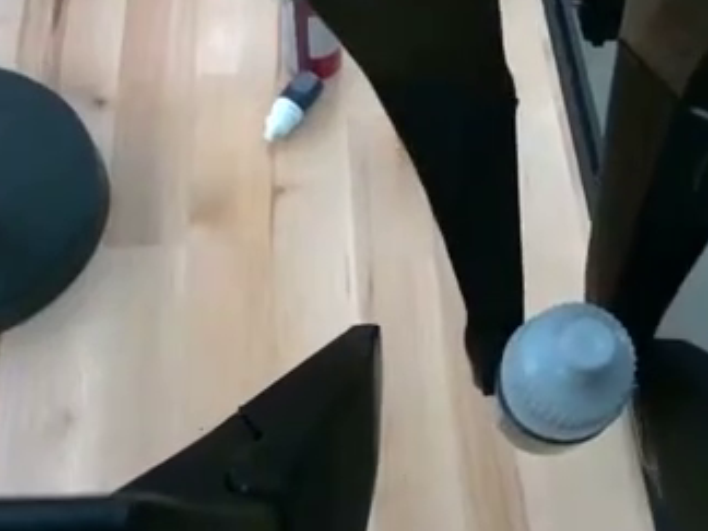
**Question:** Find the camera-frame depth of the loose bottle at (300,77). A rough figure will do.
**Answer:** About 42 centimetres.

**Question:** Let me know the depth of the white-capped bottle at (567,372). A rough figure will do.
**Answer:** About 8 centimetres.

